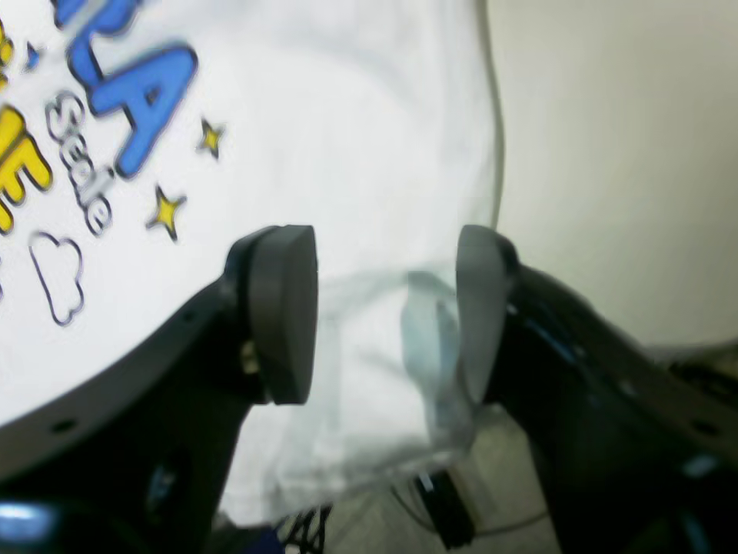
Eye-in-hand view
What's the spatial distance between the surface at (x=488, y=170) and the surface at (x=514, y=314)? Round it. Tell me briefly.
Just about 4 inches.
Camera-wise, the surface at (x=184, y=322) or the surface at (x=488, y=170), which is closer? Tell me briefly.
The surface at (x=184, y=322) is closest.
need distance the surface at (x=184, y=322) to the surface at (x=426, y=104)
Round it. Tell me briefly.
The distance is about 5 inches.
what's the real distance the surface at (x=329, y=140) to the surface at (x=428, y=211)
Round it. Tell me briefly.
I'd say 2 inches.
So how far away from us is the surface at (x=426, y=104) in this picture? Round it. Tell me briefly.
It's 7 inches away.
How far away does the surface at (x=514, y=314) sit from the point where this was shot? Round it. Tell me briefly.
About 3 inches.
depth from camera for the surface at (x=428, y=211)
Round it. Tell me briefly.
Around 7 inches.
